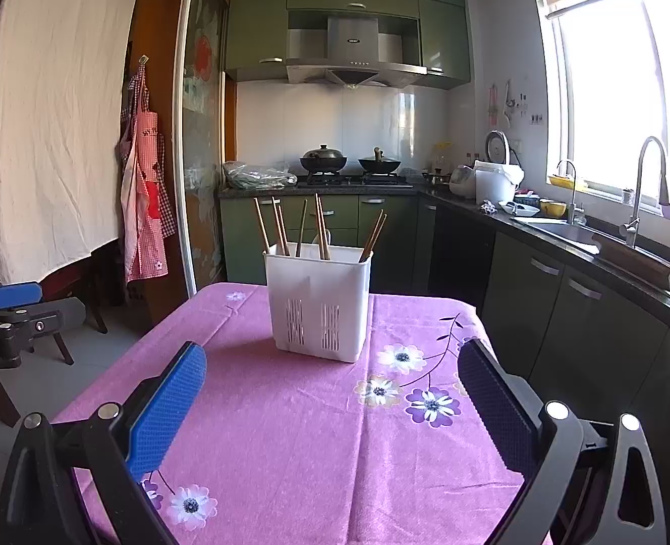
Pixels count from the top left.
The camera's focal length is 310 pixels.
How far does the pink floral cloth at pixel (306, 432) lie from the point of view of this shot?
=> 322 millimetres.
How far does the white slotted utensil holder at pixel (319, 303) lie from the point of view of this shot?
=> 419 millimetres.
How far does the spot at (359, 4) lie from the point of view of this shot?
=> 1548 millimetres.
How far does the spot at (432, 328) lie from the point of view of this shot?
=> 533 millimetres.
